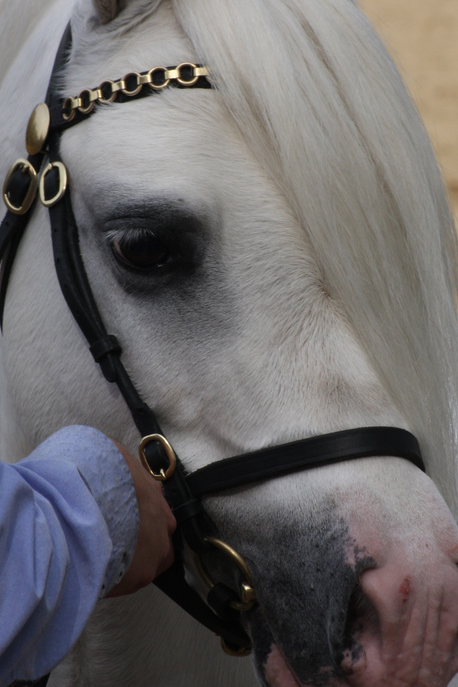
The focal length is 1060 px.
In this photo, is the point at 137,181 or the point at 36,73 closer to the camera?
the point at 137,181

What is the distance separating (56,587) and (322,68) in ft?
1.99

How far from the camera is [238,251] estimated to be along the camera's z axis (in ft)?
3.58

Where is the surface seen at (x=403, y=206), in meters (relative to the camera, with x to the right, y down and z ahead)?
(0.19, -0.15, 1.14)

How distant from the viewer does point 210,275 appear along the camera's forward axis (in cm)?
110

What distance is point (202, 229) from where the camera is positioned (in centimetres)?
109

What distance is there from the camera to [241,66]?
1.14 meters

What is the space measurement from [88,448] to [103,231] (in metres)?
0.26

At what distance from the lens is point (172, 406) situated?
115 centimetres

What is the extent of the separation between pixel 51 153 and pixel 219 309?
0.29 meters

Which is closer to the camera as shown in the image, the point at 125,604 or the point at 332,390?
the point at 332,390

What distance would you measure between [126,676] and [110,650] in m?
0.04

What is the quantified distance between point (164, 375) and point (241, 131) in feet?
0.90

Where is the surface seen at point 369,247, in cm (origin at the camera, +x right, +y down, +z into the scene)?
(15, -10, 111)

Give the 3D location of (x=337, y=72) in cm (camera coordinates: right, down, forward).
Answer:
(12, -30, 115)

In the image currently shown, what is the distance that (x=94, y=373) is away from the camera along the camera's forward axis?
1201 millimetres

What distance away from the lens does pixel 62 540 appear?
934 millimetres

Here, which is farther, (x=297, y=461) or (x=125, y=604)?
(x=125, y=604)

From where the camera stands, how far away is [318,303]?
3.58 feet

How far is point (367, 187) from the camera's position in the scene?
1123mm

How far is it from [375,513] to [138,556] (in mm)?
244
